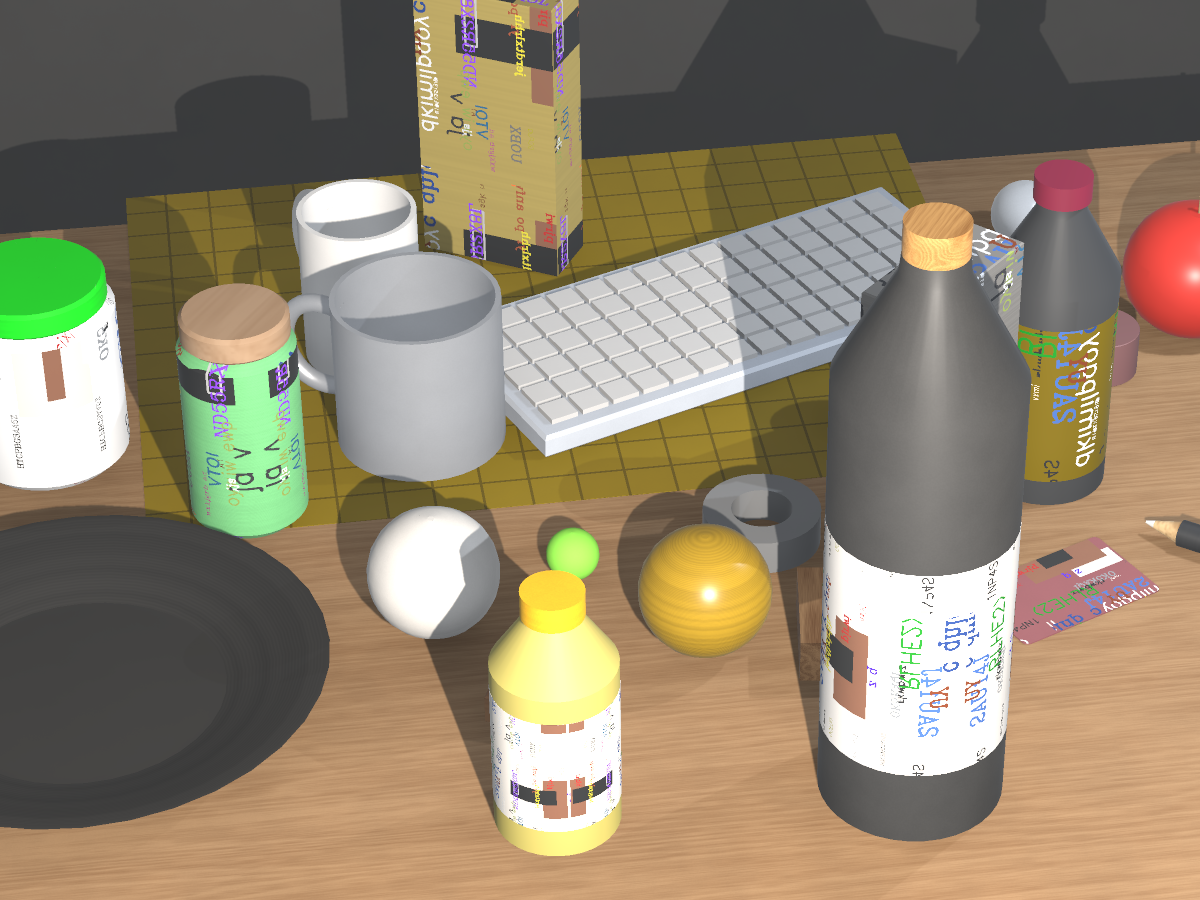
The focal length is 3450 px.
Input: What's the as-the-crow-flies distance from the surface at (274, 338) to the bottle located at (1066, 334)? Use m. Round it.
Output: 0.4 meters
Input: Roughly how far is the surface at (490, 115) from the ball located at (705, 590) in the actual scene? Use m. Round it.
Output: 0.4 meters
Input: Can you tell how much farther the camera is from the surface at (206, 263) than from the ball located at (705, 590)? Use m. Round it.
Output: 0.4 meters
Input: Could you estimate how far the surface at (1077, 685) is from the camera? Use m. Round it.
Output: 1.7 meters
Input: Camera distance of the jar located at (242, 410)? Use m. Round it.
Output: 1.8 meters
